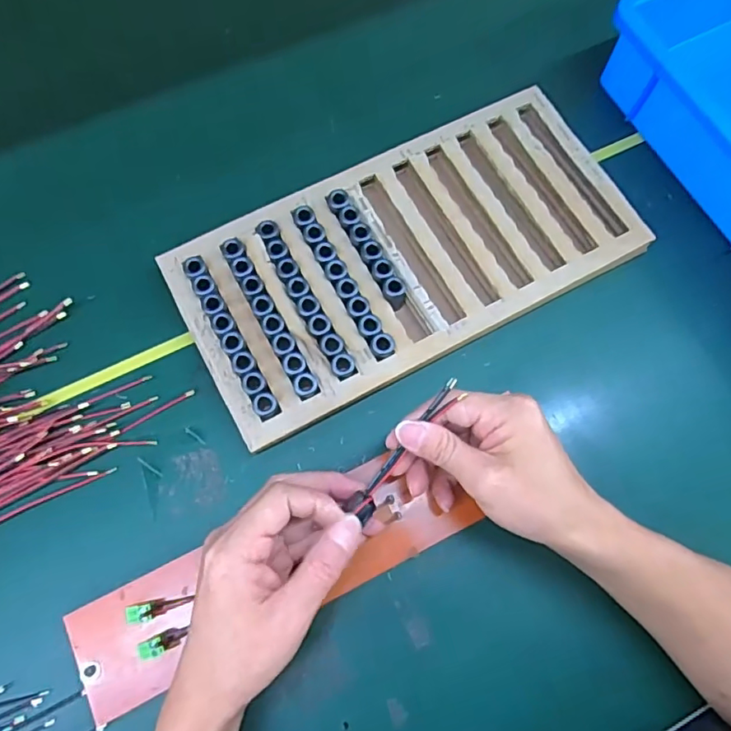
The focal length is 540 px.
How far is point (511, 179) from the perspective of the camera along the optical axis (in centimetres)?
44.9

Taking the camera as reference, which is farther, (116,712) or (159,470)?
(159,470)

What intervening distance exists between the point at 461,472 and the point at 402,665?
0.477ft

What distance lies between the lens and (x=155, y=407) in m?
0.413

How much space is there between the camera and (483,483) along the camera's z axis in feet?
1.054

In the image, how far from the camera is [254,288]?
0.413 m

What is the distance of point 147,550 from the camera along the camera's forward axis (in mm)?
385

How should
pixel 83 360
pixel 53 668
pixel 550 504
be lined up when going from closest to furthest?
pixel 550 504 → pixel 53 668 → pixel 83 360

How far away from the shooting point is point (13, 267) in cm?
45.0

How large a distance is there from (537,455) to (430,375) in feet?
0.417

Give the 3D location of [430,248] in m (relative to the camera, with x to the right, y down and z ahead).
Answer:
(0.051, -0.093, 0.432)

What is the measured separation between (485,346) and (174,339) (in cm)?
24.3

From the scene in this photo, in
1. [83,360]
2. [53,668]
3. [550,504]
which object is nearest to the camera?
[550,504]

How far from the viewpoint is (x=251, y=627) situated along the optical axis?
0.295 m

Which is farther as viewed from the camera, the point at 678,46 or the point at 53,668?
the point at 678,46

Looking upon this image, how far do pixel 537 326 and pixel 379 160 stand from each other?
0.620 ft

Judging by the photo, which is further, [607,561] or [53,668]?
[53,668]

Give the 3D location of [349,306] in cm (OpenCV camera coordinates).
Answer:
(-1.2, -4.5, 41.0)

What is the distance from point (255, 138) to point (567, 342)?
322 millimetres

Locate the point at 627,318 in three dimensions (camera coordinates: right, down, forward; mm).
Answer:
(212, -38, 438)

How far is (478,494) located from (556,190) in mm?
270

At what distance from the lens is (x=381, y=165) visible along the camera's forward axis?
45.1 centimetres

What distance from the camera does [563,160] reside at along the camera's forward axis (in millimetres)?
458
